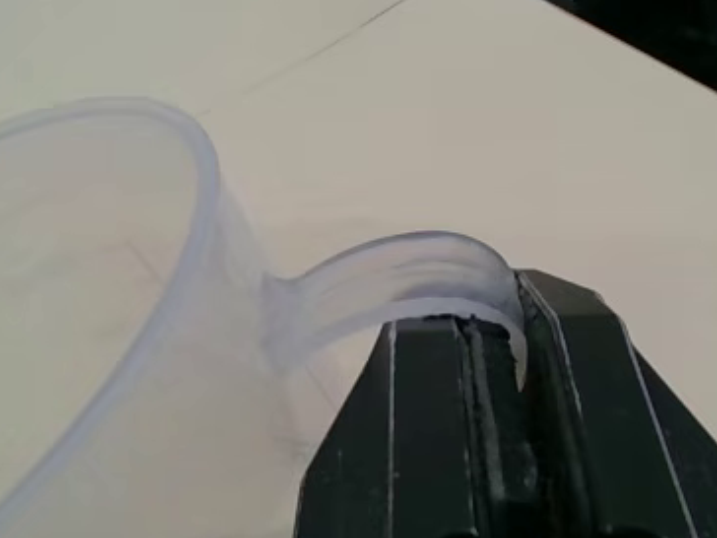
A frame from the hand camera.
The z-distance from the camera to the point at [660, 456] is 59 millimeters.
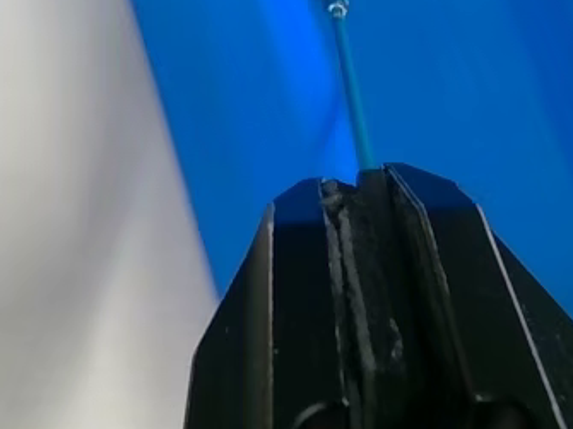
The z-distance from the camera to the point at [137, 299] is 187 millimeters.
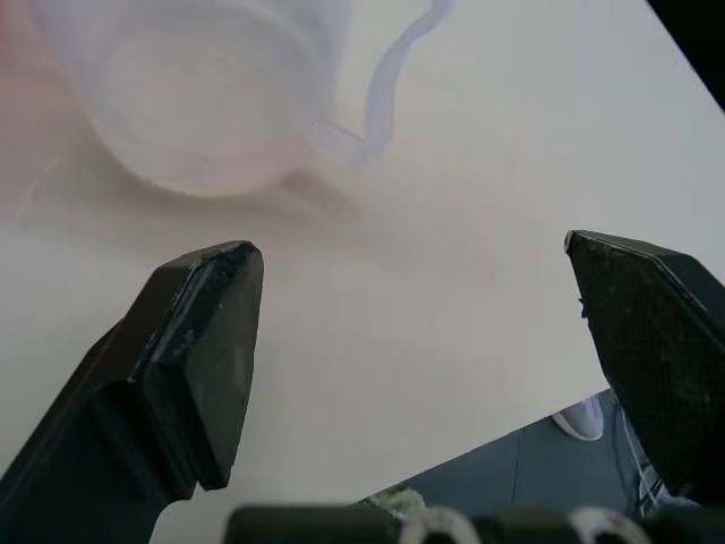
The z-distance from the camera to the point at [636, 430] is 73 millimeters.
